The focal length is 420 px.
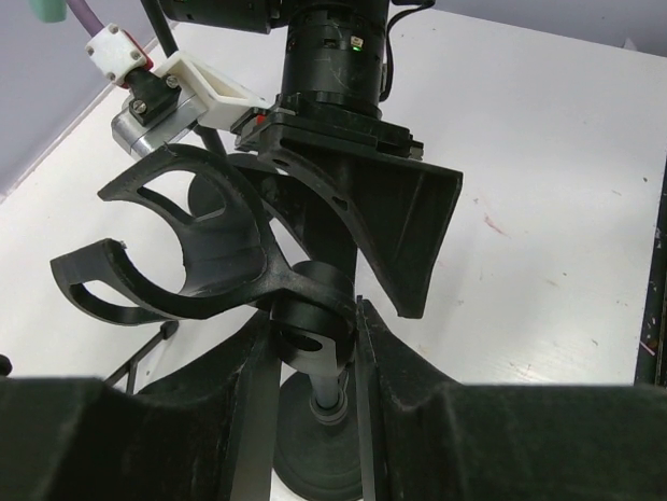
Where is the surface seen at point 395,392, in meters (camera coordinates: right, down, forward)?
(0.010, 0.023, 0.069)

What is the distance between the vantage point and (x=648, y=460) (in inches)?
1.19

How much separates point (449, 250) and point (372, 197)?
0.844 feet

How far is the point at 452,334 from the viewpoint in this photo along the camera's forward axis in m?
0.40

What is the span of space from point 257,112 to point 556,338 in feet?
1.11

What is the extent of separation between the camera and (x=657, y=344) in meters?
0.38

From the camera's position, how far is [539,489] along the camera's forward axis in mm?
29

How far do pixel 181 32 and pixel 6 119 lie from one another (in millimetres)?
280

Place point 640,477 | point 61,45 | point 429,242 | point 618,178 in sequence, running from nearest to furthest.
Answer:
point 640,477
point 429,242
point 618,178
point 61,45

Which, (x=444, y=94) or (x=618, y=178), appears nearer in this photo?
(x=618, y=178)

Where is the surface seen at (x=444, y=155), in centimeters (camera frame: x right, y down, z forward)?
(13.2, -11.2, 50.0)

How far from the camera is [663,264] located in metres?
0.41

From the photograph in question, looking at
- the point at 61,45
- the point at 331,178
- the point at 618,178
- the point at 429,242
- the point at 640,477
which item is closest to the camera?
the point at 640,477

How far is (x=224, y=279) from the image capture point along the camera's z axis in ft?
0.36

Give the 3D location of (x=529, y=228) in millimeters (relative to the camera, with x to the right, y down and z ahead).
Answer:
(209, -23, 443)

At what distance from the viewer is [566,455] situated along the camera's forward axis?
30mm

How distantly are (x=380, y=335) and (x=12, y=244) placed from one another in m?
0.54

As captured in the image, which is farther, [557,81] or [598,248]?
[557,81]

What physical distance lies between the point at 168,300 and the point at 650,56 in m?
0.71

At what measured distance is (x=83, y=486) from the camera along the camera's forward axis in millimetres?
35

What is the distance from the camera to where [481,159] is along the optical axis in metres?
0.49

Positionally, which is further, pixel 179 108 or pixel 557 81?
pixel 557 81

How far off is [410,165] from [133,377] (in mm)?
300
